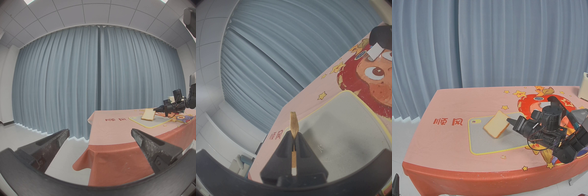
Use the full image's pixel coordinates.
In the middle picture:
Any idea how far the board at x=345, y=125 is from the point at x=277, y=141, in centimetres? 25.3 centimetres
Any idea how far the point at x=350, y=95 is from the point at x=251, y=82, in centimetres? 152.1 centimetres
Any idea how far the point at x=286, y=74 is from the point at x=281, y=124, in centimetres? 75.4 centimetres
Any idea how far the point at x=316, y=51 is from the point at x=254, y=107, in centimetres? 195.5 centimetres
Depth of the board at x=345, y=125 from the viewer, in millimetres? 86 millimetres
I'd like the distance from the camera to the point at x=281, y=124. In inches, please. 13.4 inches
